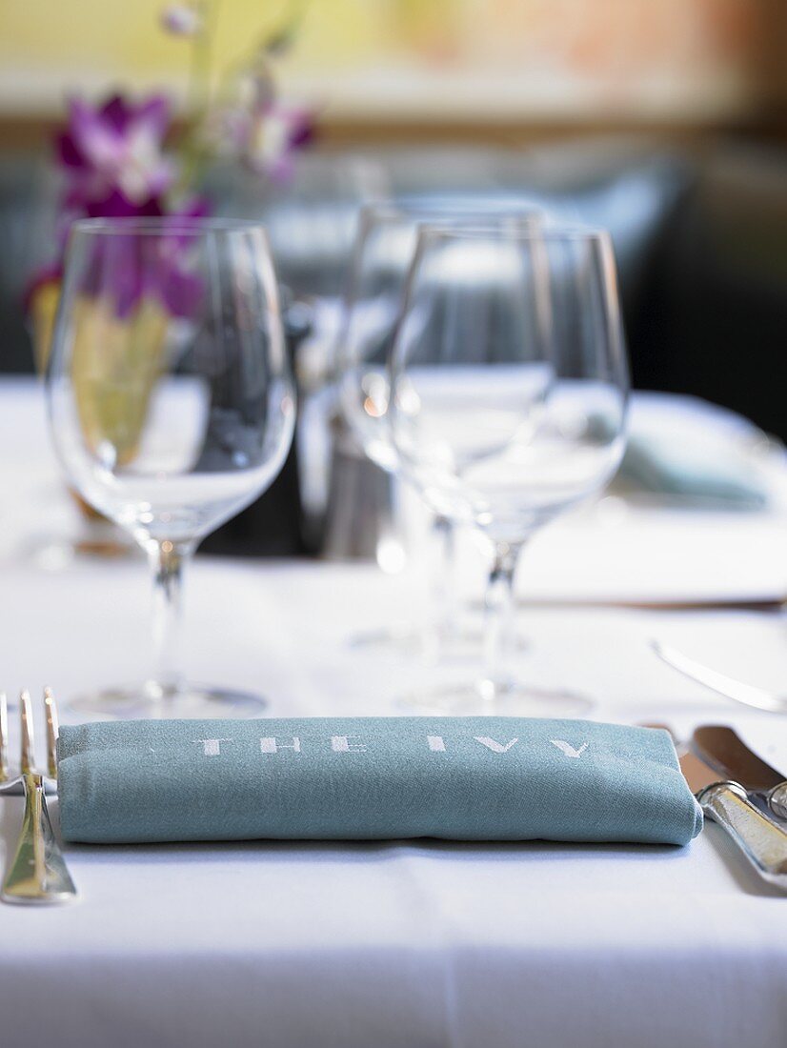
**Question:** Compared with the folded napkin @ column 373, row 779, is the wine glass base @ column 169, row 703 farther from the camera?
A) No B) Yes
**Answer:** B

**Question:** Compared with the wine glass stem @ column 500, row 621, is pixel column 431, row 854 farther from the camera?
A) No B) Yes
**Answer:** A

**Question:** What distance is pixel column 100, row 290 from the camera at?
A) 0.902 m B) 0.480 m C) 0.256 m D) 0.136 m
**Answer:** A

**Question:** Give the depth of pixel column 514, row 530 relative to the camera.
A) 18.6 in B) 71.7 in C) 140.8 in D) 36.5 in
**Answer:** D

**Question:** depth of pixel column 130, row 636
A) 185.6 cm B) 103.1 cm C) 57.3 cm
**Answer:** B

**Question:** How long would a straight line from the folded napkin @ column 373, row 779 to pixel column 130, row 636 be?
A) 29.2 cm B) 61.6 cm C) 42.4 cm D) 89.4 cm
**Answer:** A

